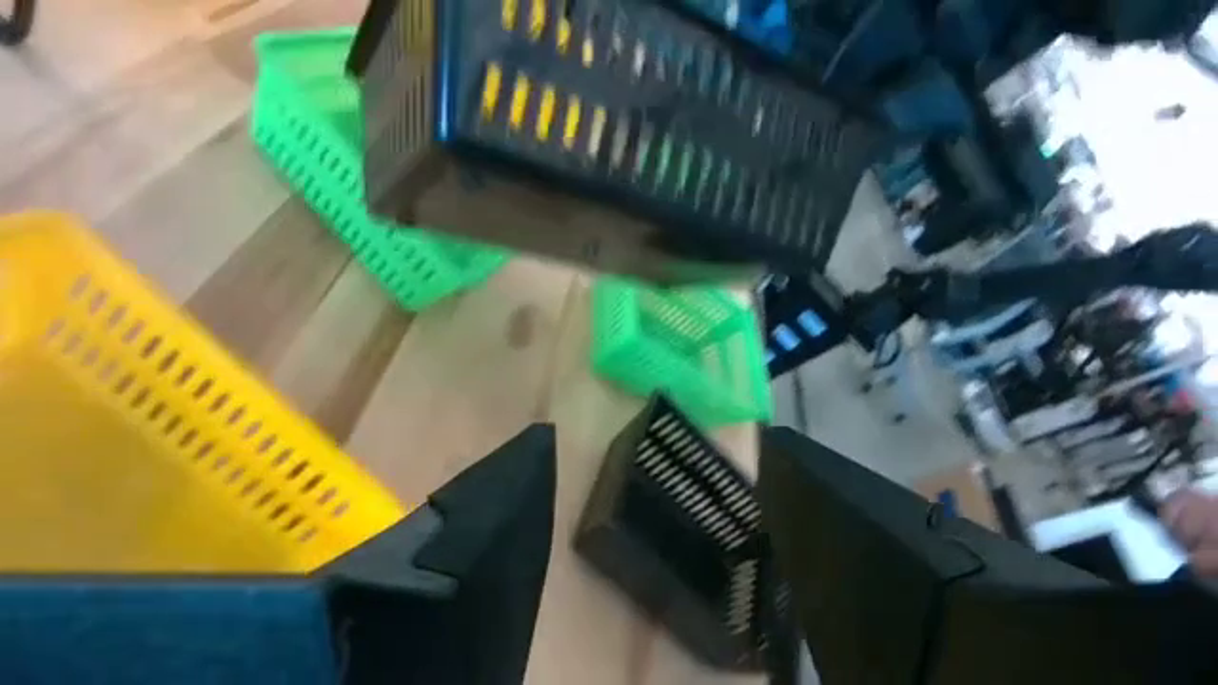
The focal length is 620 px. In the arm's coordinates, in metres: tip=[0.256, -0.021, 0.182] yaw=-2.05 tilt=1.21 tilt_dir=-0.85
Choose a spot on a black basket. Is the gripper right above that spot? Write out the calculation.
Black basket: pixel (594, 136)
Spot straight below the gripper: (258, 665)
Gap right in the picture ≈ -0.018 m, ignoring height (the point only appears right of the landing spot because of the viewpoint)
Gap up in the picture ≈ 0.089 m
Picture right, in the arm's axes = (cos(yaw), sin(yaw)) = (cos(-2.05), sin(-2.05)) = (-0.461, -0.887)
Picture up, in the arm's axes = (-sin(yaw), cos(yaw)) = (0.887, -0.461)
Move = gap right × picture right + gap up × picture up = -0.018 × (-0.461, -0.887) + 0.089 × (0.887, -0.461) = (0.087, -0.025) m
Goal = tip + move = (0.256, -0.021) + (0.087, -0.025) = (0.343, -0.046) m
Distance to move = √(0.087² + (-0.025)²) = 0.091 m
Lined up (within 0.02 m)? 0.091 ≥ 0.02, so no
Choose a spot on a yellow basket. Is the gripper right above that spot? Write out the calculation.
Yellow basket: pixel (172, 474)
Spot straight below the gripper: (258, 665)
Gap right in the picture ≈ -0.053 m
Gap up in the picture ≈ 0.057 m
Picture right, in the arm's axes = (cos(yaw), sin(yaw)) = (cos(-2.05), sin(-2.05)) = (-0.461, -0.887)
Picture up, in the arm's axes = (-sin(yaw), cos(yaw)) = (0.887, -0.461)
Move = gap right × picture right + gap up × picture up = -0.053 × (-0.461, -0.887) + 0.057 × (0.887, -0.461) = (0.075, 0.021) m
Goal = tip + move = (0.256, -0.021) + (0.075, 0.021) = (0.331, 0.000) m
Distance to move = √(0.075² + 0.021²) = 0.078 m
Lined up (within 0.02 m)? 0.078 ≥ 0.02, so no
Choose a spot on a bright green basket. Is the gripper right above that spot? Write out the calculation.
Bright green basket: pixel (670, 360)
Spot straight below the gripper: (258, 665)
Gap right in the picture ≈ 0.181 m
Gap up in the picture ≈ 0.215 m
Picture right, in the arm's axes = (cos(yaw), sin(yaw)) = (cos(-2.05), sin(-2.05)) = (-0.461, -0.887)
Picture up, in the arm's axes = (-sin(yaw), cos(yaw)) = (0.887, -0.461)
Move = gap right × picture right + gap up × picture up = 0.181 × (-0.461, -0.887) + 0.215 × (0.887, -0.461) = (0.107, -0.260) m
Goal = tip + move = (0.256, -0.021) + (0.107, -0.260) = (0.363, -0.281) m
Distance to move = √(0.107² + (-0.260)²) = 0.281 m
Lined up (within 0.02 m)? 0.281 ≥ 0.02, so no
